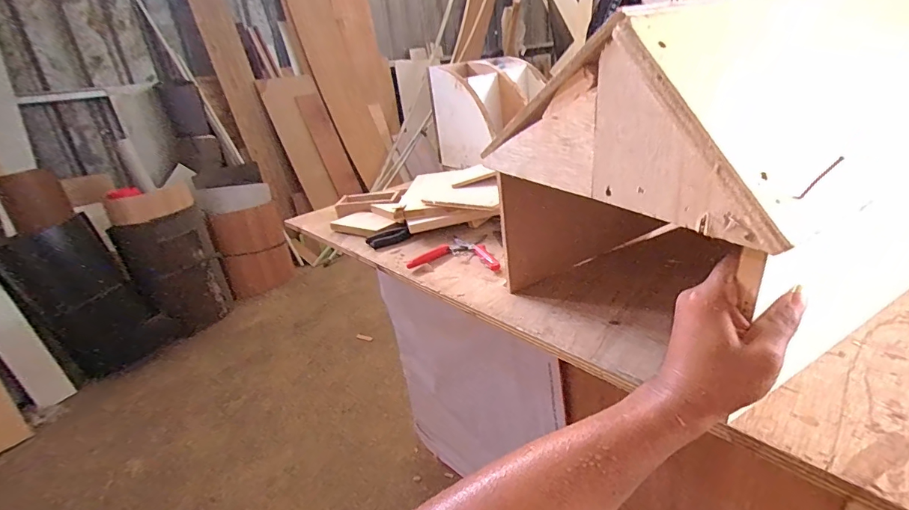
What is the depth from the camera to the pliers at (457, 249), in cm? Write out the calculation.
Opposite edges: (407, 263), (500, 266)
Actual span parallel to the image plane: about 16.4 cm
Span in pixels = sqrt((500 - 407)^2 + (266 - 263)^2) = 93 px
Focal length: about 420 px
Depth = focal length * actual span / span in pixels = 420 * 16.4 / 93 = 74.1 cm
